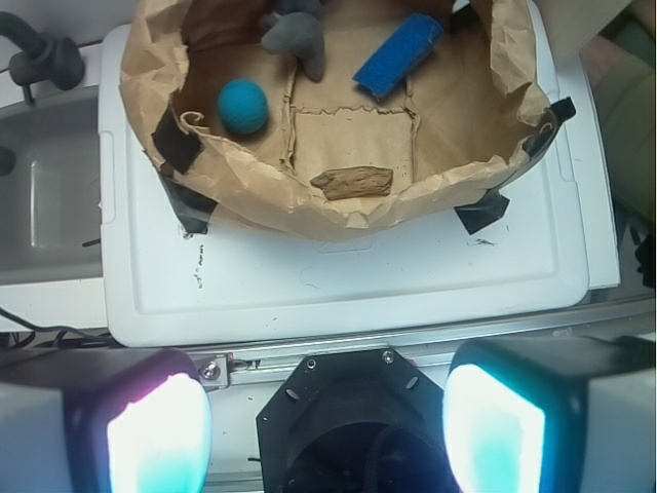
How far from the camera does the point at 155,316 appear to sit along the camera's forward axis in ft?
0.896

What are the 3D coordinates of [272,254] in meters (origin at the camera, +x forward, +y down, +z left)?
(0.279, 0.002, 0.032)

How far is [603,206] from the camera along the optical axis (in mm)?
279

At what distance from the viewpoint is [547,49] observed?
276 mm

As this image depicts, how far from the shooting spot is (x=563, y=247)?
27.8 centimetres

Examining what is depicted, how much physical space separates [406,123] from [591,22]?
15.9cm

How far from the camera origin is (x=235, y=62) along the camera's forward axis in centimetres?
28.6

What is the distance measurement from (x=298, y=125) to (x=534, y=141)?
0.603 feet

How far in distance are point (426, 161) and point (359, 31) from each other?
0.430 ft

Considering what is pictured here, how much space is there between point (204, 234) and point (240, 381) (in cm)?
12.3

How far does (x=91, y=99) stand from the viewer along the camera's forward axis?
288 millimetres

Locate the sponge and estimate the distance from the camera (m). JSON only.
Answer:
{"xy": [399, 53], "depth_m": 0.261}

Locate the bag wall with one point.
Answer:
(339, 211)

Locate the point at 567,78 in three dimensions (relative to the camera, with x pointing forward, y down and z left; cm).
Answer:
(27.9, -15.5, -22.8)

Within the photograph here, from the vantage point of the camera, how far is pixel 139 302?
0.898ft

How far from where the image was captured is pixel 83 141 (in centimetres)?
28.9
